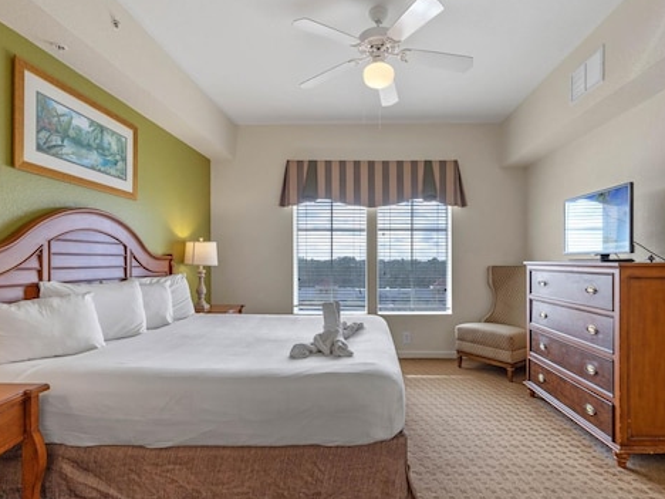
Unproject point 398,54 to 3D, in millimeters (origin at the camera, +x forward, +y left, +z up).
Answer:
(2594, -452, 1297)

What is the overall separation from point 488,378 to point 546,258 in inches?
58.0

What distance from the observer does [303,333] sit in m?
2.66

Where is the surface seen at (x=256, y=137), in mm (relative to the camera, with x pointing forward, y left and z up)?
(4838, 907, 1363)

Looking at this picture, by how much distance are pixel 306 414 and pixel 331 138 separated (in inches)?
147

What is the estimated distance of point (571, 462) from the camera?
7.14ft

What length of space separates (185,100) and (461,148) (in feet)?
10.1

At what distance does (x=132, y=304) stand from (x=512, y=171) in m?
4.26

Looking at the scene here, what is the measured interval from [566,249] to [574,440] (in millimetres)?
1495

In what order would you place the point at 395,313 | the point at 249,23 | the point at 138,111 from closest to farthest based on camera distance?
1. the point at 249,23
2. the point at 138,111
3. the point at 395,313

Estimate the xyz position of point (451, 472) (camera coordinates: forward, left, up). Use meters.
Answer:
(2.12, -0.68, -1.28)

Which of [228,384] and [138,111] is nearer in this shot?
[228,384]

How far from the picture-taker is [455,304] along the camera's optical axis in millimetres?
4615

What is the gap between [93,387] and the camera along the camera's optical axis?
1.73 meters

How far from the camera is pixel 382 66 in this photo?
2.47 meters

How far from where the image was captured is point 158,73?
313 cm

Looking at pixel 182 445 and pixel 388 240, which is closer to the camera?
pixel 182 445

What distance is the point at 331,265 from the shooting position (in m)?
4.84

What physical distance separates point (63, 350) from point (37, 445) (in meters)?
0.53

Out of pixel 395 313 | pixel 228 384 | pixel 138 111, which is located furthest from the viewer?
pixel 395 313

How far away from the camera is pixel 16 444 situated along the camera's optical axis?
160cm

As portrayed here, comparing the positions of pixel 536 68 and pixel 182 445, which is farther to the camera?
pixel 536 68

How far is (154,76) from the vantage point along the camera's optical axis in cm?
307
